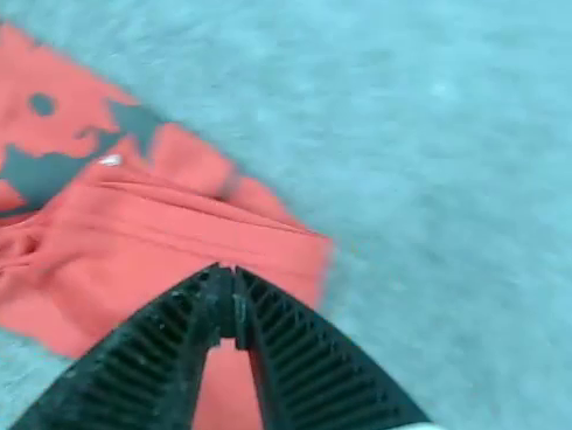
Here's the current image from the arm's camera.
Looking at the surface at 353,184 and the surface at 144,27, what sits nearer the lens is the surface at 144,27.
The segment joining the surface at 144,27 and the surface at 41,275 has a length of 0.115m.
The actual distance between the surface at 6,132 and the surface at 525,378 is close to 0.306m.
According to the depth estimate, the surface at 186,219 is 0.240m from the camera.
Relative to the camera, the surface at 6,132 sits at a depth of 0.215m.
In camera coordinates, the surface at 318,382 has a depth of 0.094m.
